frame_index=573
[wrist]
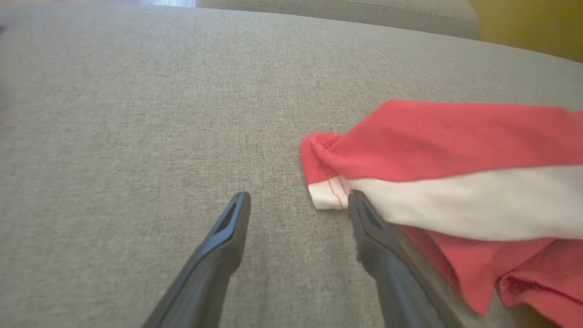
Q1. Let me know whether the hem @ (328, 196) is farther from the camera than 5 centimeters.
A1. Yes.

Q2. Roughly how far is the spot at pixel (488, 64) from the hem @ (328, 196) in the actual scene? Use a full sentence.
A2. The estimated distance from the hem @ (328, 196) to the spot at pixel (488, 64) is 26.3 centimeters.

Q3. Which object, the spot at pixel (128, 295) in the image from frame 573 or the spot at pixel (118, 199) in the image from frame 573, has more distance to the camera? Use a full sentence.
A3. Out of the spot at pixel (128, 295) in the image from frame 573 and the spot at pixel (118, 199) in the image from frame 573, the one further from the camera is the spot at pixel (118, 199) in the image from frame 573.

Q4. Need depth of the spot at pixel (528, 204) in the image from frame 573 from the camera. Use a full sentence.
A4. The camera's distance to the spot at pixel (528, 204) in the image from frame 573 comes out to 9.4 centimeters.

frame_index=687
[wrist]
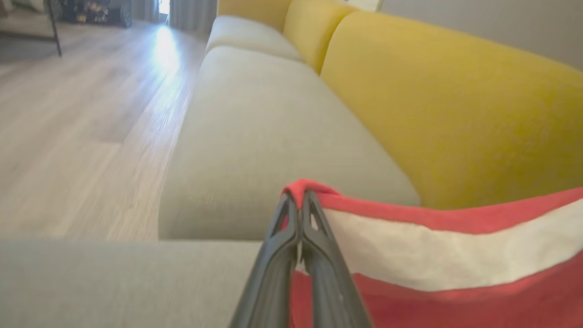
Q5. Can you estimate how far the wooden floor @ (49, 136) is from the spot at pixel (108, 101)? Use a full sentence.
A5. The distance separating the spot at pixel (108, 101) and the wooden floor @ (49, 136) is roughly 38.7 centimeters.

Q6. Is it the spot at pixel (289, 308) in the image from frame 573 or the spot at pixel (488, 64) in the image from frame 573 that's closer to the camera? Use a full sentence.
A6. Of the spot at pixel (488, 64) in the image from frame 573 and the spot at pixel (289, 308) in the image from frame 573, the one nearer the lens is the spot at pixel (289, 308) in the image from frame 573.

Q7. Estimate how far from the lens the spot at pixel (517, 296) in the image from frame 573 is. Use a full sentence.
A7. In camera coordinates, the spot at pixel (517, 296) in the image from frame 573 has a depth of 10.0 centimeters.

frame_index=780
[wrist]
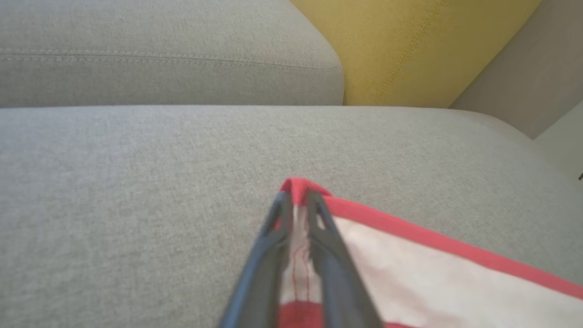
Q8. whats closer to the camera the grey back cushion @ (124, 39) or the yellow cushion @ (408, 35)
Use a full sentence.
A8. Between the yellow cushion @ (408, 35) and the grey back cushion @ (124, 39), the nearer to the camera turns out to be the grey back cushion.

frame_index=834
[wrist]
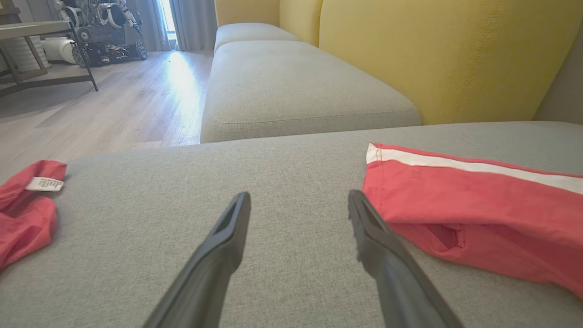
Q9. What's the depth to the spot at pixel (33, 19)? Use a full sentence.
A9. The camera's distance to the spot at pixel (33, 19) comes out to 261.0 centimeters.

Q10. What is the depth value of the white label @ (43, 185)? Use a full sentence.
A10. The estimated depth of the white label @ (43, 185) from the camera is 28.0 centimeters.

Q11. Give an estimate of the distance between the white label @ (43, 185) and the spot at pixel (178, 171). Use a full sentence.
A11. Taking depth into account, the white label @ (43, 185) and the spot at pixel (178, 171) are 15.0 centimeters apart.

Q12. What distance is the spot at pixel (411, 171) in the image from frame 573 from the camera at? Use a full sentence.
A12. The spot at pixel (411, 171) in the image from frame 573 is at a depth of 10.5 centimeters.

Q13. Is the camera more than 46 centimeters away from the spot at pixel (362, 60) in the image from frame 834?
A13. Yes.

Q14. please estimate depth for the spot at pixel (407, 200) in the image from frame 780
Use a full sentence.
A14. From the look of it, the spot at pixel (407, 200) in the image from frame 780 is 18.4 centimeters from the camera.

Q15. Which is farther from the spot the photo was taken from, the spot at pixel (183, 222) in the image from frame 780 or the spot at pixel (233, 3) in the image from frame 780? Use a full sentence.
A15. Out of the spot at pixel (183, 222) in the image from frame 780 and the spot at pixel (233, 3) in the image from frame 780, the one further from the camera is the spot at pixel (233, 3) in the image from frame 780.

